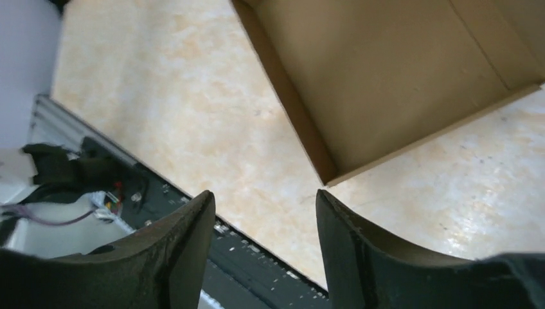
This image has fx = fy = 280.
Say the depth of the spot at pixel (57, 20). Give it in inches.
Maybe 23.9in.
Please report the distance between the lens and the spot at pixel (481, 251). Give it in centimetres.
Depth: 27.2cm.
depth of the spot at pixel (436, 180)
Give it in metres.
It's about 0.286m away.
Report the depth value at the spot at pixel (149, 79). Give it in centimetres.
46.9cm.
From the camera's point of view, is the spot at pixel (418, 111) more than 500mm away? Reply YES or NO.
NO
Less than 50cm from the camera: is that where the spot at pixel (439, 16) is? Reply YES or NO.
YES
